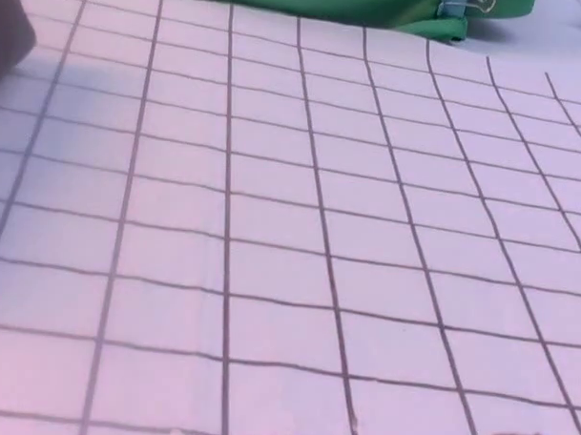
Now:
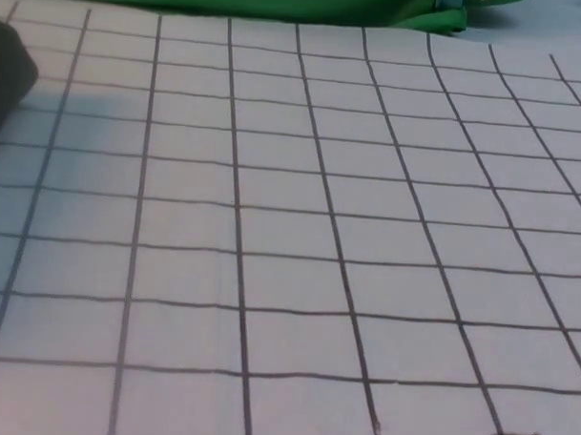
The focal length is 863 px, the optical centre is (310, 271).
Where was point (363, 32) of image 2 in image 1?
[363, 32]
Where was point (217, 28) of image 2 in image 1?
[218, 13]
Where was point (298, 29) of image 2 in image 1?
[299, 22]
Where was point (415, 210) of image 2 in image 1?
[404, 212]
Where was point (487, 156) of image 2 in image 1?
[477, 166]
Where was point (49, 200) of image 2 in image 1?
[38, 168]
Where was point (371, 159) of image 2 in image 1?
[364, 158]
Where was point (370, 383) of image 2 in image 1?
[350, 379]
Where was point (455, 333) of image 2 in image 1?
[436, 336]
